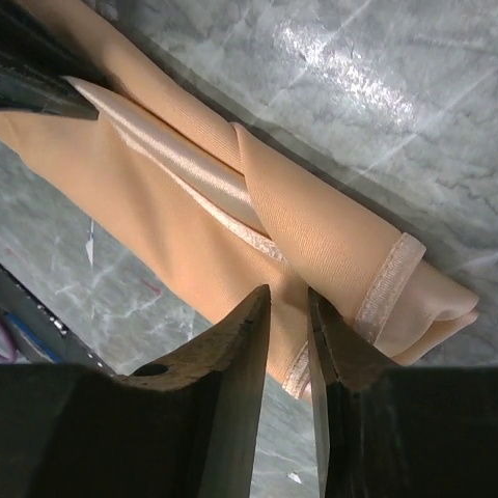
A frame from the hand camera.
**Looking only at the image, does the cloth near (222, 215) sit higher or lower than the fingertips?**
Higher.

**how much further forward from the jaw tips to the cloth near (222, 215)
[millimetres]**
About 22 millimetres.

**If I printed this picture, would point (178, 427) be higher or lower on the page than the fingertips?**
Lower.

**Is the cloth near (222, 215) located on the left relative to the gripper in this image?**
Yes.

